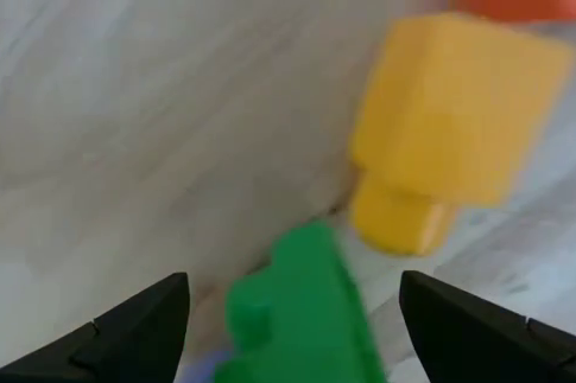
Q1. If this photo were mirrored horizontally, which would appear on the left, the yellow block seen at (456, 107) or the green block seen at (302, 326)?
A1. the yellow block

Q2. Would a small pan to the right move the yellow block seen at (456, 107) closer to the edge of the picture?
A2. no

